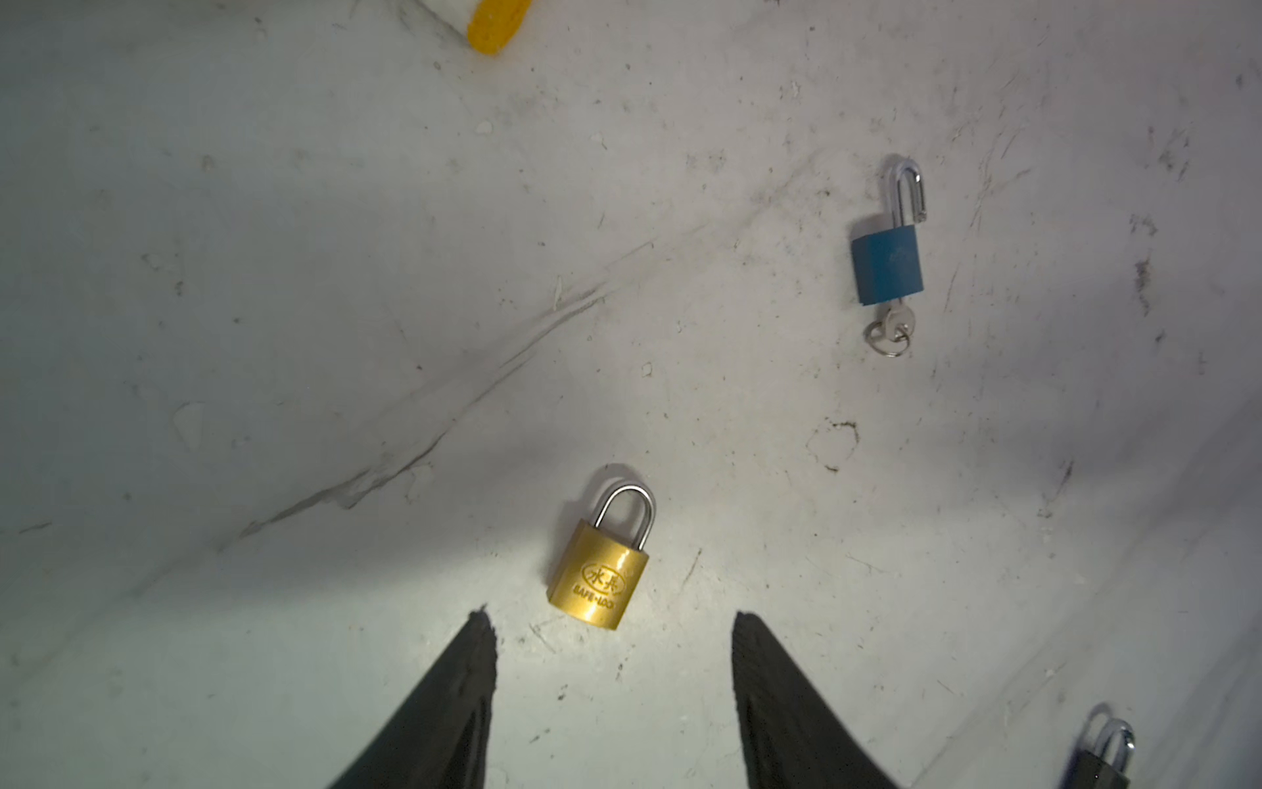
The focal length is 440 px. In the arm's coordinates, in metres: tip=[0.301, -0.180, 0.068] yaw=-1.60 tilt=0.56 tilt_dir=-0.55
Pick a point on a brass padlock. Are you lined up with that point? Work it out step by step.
Brass padlock: pixel (600, 580)
Spot straight below the gripper: (573, 569)
Gap right in the image ≈ 0.009 m
Gap up in the image ≈ -0.004 m
Image right, in the arm's axes = (cos(yaw), sin(yaw)) = (cos(-1.60), sin(-1.60)) = (-0.029, -1.000)
Image up, in the arm's axes = (-sin(yaw), cos(yaw)) = (1.000, -0.029)
Move = gap right * image right + gap up * image up = 0.009 * (-0.029, -1.000) + (-0.004) * (1.000, -0.029) = (-0.004, -0.009) m
Goal = tip + move = (0.301, -0.180) + (-0.004, -0.009) = (0.297, -0.189) m
Length of the move = sqrt((-0.004)^2 + (-0.009)^2) = 0.010 m
Lined up (within 0.02 m)? 0.010 < 0.02, so yes
